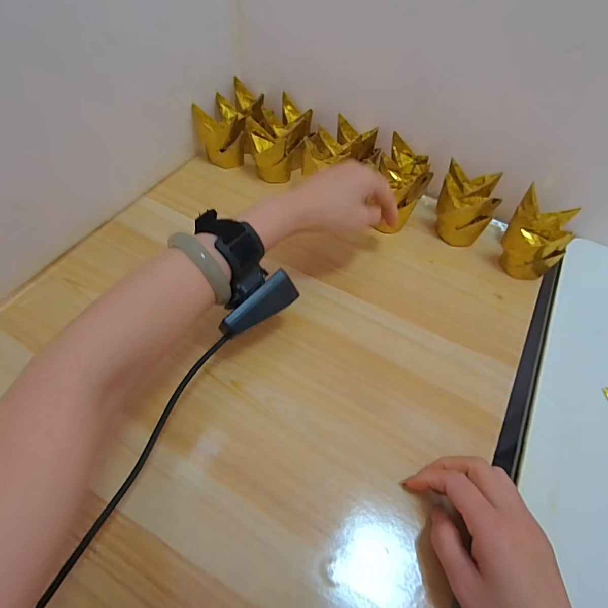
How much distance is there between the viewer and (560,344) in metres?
0.38

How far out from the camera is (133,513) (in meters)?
0.28

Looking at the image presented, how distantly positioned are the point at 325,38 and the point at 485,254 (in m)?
0.33

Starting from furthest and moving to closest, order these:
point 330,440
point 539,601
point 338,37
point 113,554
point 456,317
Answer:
point 338,37, point 456,317, point 330,440, point 113,554, point 539,601

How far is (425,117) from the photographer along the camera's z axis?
518 millimetres

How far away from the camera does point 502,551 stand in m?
0.23

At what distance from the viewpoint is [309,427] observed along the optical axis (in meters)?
0.33

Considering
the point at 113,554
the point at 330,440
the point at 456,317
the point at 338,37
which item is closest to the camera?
the point at 113,554

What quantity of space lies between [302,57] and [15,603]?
566 mm

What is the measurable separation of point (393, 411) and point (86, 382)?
236 mm

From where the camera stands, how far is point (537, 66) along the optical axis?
473 millimetres

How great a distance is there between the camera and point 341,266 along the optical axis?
43.6cm

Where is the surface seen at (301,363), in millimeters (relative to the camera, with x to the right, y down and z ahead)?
(-2, 54, 361)

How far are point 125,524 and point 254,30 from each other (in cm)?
53.4

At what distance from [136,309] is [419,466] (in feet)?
0.79

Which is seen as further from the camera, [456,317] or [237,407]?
[456,317]

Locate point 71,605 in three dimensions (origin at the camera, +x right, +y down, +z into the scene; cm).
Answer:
(-14.6, 19.0, 24.7)

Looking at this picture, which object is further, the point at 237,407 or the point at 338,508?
the point at 237,407

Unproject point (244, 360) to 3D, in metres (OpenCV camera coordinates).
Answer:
(-0.054, 0.052, 0.358)

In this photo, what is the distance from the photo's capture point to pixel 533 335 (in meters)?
0.39

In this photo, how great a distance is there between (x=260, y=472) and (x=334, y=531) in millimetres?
68

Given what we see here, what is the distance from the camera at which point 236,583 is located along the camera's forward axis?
10.09 inches

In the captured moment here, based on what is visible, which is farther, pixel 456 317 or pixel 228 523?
pixel 456 317
